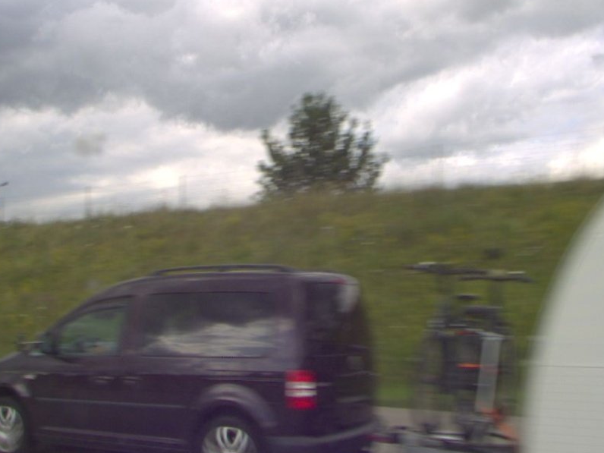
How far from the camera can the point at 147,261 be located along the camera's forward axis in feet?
80.2

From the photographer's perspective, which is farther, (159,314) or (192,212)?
(192,212)

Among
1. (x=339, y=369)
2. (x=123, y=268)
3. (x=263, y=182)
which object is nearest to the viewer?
(x=339, y=369)

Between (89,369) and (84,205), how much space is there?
26464 millimetres

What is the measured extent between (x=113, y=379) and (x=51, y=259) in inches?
863

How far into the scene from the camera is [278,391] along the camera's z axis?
5691mm

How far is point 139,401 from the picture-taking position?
20.8 ft

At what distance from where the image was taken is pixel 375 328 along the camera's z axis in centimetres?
551

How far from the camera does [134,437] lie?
635 centimetres

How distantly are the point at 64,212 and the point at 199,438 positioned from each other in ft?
92.9

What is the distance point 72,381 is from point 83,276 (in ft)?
61.9

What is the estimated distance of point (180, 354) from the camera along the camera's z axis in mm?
6397

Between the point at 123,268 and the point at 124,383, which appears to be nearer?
the point at 124,383

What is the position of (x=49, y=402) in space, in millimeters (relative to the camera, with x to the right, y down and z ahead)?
(-2438, 1620, 6939)

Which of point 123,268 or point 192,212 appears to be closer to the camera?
point 123,268

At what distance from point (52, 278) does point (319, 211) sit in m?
9.65

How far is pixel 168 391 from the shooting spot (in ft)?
20.3

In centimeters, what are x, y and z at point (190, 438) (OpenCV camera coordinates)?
(-94, 170, 605)

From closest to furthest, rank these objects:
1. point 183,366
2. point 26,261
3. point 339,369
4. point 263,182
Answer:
point 339,369 → point 183,366 → point 26,261 → point 263,182

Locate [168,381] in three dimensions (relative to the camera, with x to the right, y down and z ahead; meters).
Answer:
(-1.15, 1.26, 6.20)

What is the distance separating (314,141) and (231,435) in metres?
27.8

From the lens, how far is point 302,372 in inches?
223

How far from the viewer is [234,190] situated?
93.3 feet
